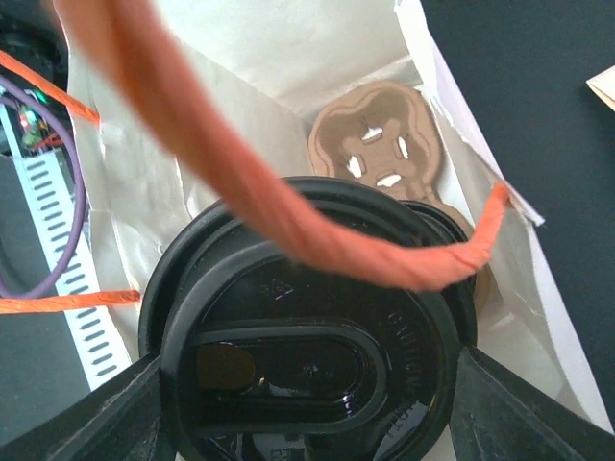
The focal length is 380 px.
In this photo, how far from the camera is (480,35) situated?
1.353ft

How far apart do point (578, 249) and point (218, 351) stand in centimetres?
41.2

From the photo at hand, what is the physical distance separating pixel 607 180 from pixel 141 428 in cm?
47.7

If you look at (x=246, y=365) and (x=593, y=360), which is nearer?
(x=246, y=365)

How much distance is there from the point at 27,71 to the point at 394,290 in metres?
0.320

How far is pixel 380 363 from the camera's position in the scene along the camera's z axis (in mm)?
85

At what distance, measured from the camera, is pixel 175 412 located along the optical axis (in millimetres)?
84

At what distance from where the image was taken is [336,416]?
0.089m

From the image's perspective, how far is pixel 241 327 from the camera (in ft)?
0.272

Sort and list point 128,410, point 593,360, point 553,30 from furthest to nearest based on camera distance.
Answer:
point 553,30 → point 593,360 → point 128,410

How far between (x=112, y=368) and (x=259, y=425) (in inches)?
11.92

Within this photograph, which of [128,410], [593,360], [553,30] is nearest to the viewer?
[128,410]

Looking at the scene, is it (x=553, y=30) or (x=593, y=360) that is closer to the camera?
(x=593, y=360)

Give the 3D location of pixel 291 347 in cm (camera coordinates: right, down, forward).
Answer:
(-0.3, 2.7, 8.8)

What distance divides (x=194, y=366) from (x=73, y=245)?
1.050 ft

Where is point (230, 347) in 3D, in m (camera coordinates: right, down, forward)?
(-0.017, 0.027, 0.087)

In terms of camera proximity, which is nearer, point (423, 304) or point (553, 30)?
point (423, 304)

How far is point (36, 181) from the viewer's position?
36.0cm

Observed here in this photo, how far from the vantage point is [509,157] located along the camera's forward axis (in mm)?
388

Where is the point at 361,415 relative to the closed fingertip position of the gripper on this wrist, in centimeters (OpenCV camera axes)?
(1.1, 1.0, -0.7)

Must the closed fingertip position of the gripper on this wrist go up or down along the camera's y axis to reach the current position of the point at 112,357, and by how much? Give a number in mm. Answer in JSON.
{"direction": "down", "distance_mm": 80}

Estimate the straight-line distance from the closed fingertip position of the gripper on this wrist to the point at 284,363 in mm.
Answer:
10

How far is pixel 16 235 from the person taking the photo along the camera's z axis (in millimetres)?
353

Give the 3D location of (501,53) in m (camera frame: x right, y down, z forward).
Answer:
(0.217, -0.196, 0.409)

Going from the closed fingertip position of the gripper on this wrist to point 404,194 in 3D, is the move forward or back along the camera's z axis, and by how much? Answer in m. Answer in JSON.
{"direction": "forward", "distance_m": 0.280}

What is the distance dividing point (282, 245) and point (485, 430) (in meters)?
0.059

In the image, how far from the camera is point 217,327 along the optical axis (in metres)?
0.083
